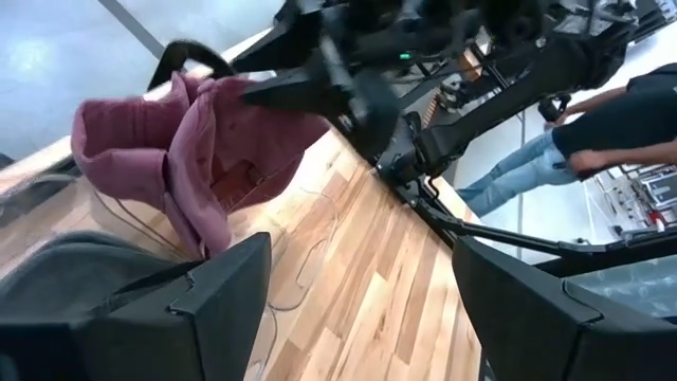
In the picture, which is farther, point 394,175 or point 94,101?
point 394,175

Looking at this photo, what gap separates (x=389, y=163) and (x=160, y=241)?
47.7cm

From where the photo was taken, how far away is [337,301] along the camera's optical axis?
542 mm

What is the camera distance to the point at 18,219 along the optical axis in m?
0.33

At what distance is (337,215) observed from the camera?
0.62 m

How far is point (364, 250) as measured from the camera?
2.048 feet

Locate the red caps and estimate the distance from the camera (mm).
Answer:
[181, 148], 269 mm

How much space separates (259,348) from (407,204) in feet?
1.48

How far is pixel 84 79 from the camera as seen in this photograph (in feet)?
4.15

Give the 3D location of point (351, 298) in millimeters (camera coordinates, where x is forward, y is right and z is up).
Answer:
(560, 17, -173)

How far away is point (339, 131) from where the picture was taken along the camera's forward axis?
71.9cm

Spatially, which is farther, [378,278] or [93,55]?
[93,55]

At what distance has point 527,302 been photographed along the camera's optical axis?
0.237ft

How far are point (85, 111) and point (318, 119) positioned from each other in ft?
0.61

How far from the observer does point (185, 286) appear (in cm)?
7.0

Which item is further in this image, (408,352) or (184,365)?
(408,352)

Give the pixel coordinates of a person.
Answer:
[624,116]

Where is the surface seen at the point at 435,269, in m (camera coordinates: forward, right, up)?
(0.739, 0.203, -0.164)

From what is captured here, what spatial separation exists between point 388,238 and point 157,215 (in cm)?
41.9
